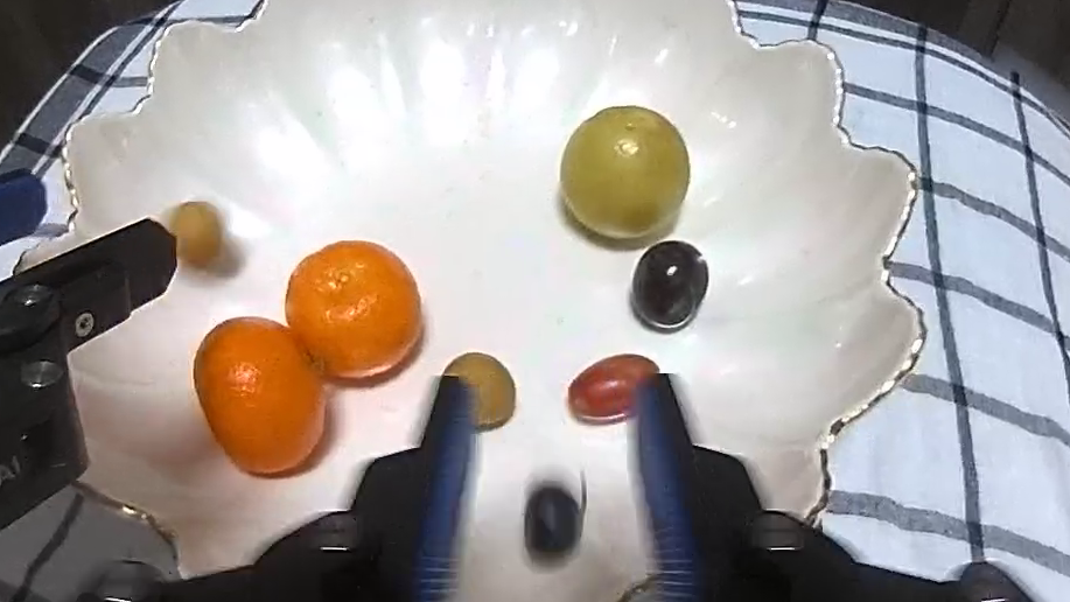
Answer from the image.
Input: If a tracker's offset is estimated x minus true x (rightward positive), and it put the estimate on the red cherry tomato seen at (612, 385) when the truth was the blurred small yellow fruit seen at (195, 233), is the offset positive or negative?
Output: positive
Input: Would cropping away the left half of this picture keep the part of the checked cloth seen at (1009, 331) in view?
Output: yes
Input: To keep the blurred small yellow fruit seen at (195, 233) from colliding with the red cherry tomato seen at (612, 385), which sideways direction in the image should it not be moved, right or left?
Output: right
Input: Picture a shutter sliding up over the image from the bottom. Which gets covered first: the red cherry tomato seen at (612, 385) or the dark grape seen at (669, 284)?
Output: the red cherry tomato
